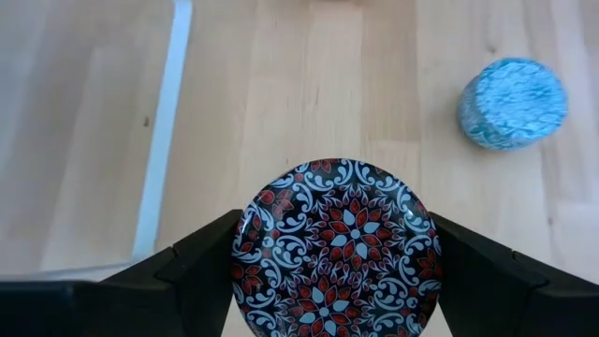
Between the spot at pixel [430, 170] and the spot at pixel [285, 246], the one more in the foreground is the spot at pixel [285, 246].
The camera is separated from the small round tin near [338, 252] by 0.087 m.
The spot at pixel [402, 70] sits 0.264 m from the camera.
